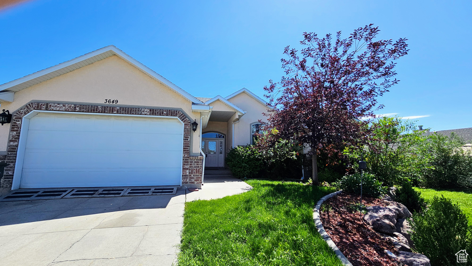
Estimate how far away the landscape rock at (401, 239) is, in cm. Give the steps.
Edge pixels: (394, 232), (408, 244)
True span ≈ 33.3 cm
Span in the image = sqrt((408 - 394)^2 + (244 - 232)^2) = 18 px
Focal length ≈ 200 px
Distance from the camera = focal length * true span / span in the image = 200 * 33.3 / 18 = 370.0 cm
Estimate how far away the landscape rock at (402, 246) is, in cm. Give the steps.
Edge pixels: (393, 243), (411, 249)
True span ≈ 29.1 cm
Span in the image = sqrt((411 - 393)^2 + (249 - 243)^2) = 19 px
Distance from the camera = focal length * true span / span in the image = 200 * 29.1 / 19 = 306.3 cm
